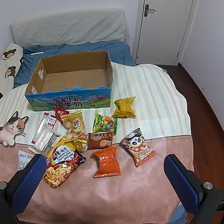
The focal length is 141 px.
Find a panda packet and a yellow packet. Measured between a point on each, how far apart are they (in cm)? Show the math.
Panda packet: pixel (138, 146), depth ≈ 41.3 cm
Yellow packet: pixel (124, 107), depth ≈ 48.3 cm
Offset in the image plane ≈ 12.6 cm
Depth offset = 48.3 - 41.3 = 7.0 cm
Straight-line distance = √(offset in the image plane² + depth offset²) = √(12.6² + 7.0²) = 14.4 cm
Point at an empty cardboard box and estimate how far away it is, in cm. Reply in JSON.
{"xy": [71, 79], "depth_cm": 63.0}
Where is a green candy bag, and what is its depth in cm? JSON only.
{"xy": [105, 124], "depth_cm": 47.7}
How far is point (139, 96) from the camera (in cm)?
54.3
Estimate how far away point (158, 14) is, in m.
1.45
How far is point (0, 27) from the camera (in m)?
1.06
